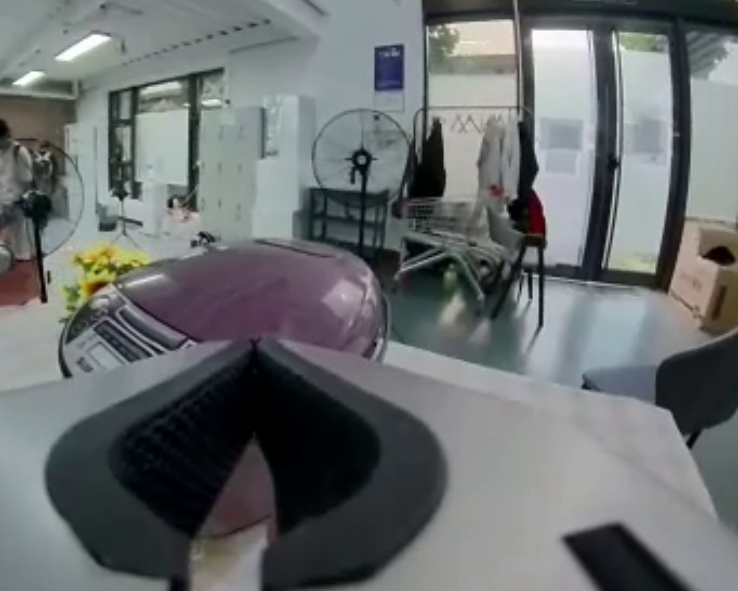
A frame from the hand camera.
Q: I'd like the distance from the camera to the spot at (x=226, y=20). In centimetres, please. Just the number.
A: 256.8
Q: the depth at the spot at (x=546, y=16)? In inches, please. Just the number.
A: 95.3
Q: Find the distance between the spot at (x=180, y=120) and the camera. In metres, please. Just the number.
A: 3.803
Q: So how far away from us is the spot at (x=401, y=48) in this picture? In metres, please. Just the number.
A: 2.663
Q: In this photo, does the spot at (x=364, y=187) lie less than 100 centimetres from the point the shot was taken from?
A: No
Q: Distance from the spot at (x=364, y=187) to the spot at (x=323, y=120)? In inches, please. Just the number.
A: 46.0
